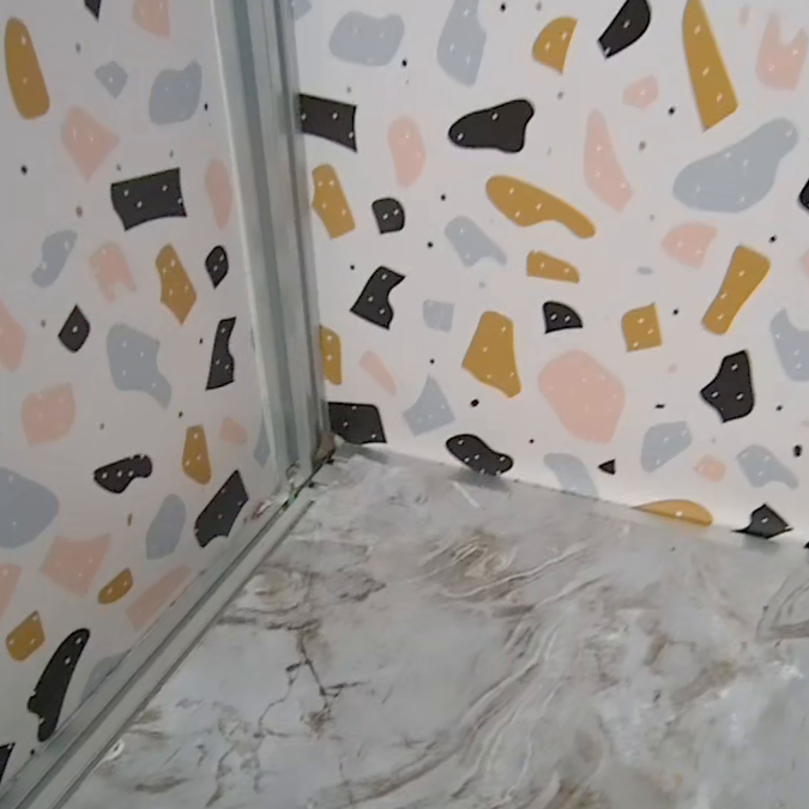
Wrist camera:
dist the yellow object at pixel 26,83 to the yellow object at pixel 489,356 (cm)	28.3
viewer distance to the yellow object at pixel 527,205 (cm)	46.9
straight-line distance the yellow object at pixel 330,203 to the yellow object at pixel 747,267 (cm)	25.7
